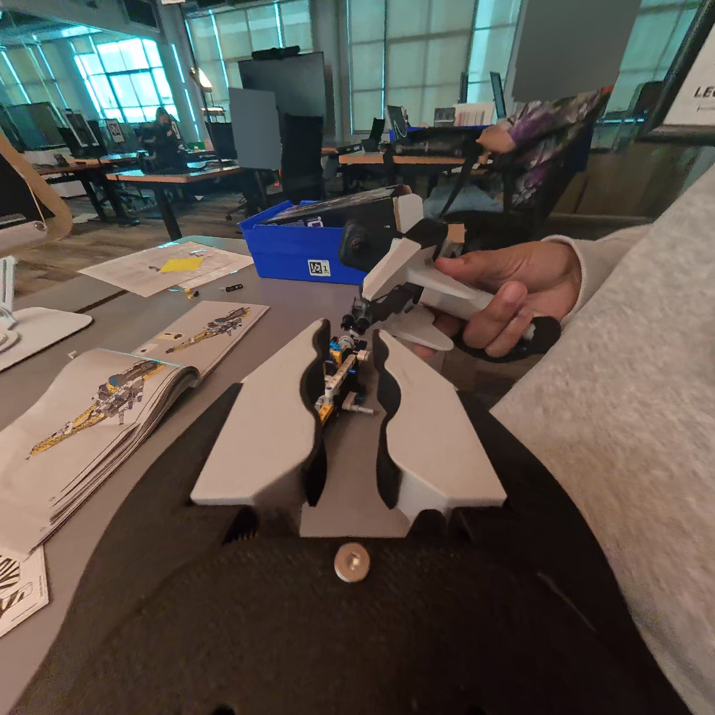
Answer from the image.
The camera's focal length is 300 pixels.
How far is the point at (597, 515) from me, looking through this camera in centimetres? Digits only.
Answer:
14
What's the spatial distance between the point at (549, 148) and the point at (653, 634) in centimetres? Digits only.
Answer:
203
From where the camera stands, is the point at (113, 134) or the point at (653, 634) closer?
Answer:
point at (653, 634)
